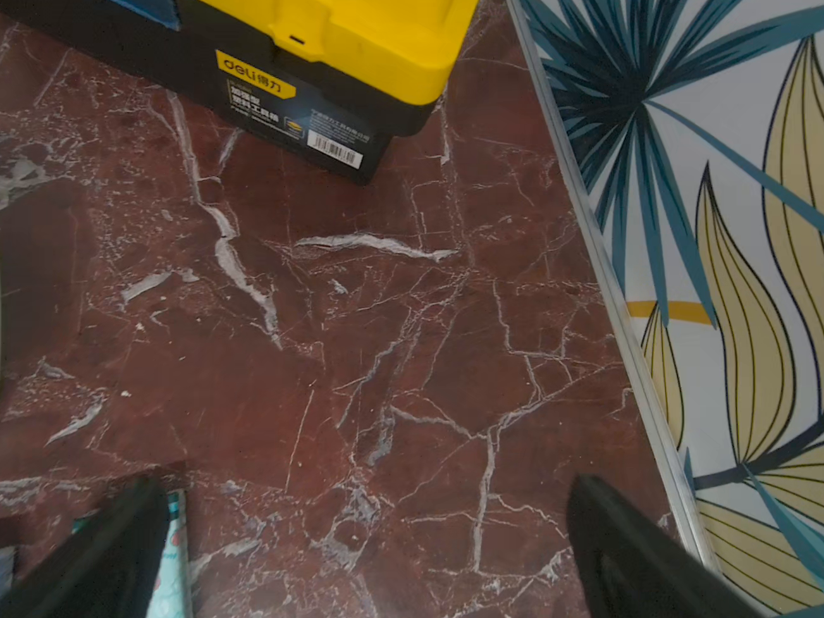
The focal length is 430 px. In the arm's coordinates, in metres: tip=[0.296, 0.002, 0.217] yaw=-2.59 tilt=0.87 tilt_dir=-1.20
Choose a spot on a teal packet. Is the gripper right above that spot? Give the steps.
Teal packet: pixel (171, 617)
Going straight down, the gripper lands at: (304, 460)
Offset right in the image ≈ -0.066 m
Offset up in the image ≈ -0.070 m
Image right, in the arm's axes = (cos(yaw), sin(yaw)) = (cos(-2.59), sin(-2.59)) = (-0.852, -0.524)
Image up, in the arm's axes = (-sin(yaw), cos(yaw)) = (0.524, -0.852)
Move = offset right · image right + offset up · image up = -0.066 · (-0.852, -0.524) + (-0.070) · (0.524, -0.852) = (0.020, 0.094) m
New position = tip + move = (0.296, 0.002) + (0.020, 0.094) = (0.316, 0.096) m
Length of the move = √(0.020² + 0.094²) = 0.096 m
Lined up (within 0.02 m)? 0.096 ≥ 0.02, so no
